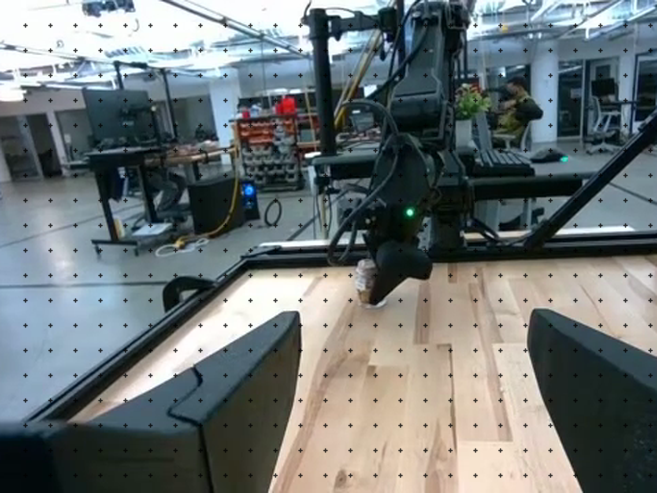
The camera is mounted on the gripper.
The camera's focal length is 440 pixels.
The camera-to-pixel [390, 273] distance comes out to 0.514 meters.
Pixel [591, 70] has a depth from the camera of 4.491 meters.
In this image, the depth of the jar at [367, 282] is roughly 0.602 meters.
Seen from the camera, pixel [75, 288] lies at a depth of 3.856 meters.
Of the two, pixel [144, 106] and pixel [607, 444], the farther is pixel [144, 106].
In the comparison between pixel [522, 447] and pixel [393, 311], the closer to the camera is pixel [522, 447].
